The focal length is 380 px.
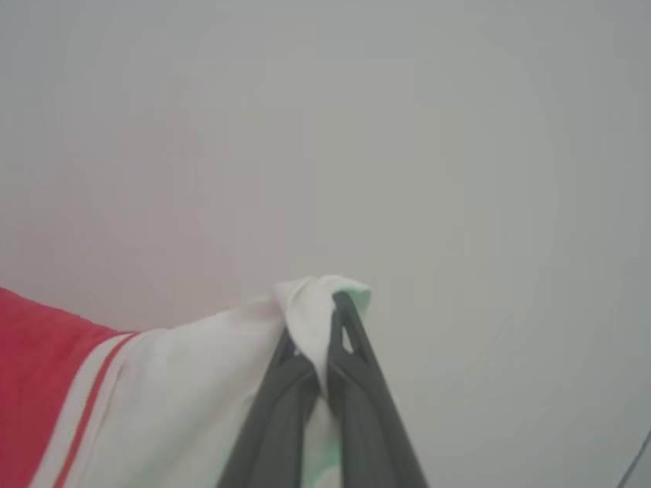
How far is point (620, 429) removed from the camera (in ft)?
1.102

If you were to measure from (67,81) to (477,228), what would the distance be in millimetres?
374

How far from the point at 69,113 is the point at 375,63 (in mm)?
266

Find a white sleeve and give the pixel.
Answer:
[191, 393]

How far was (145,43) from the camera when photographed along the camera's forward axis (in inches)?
13.33

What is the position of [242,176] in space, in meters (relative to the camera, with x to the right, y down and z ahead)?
(-0.070, -0.056, 0.320)

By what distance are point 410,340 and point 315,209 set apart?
0.136m

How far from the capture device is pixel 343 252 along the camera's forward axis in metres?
0.319

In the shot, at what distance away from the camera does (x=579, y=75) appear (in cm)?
31.5

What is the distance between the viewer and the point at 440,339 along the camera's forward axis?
1.068 feet

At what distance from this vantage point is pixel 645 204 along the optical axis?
31.9 centimetres

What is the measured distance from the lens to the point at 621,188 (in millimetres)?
318

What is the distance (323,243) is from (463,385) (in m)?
0.170

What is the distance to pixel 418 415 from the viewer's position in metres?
0.334

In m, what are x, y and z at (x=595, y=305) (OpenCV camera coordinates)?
(0.226, 0.052, 0.323)
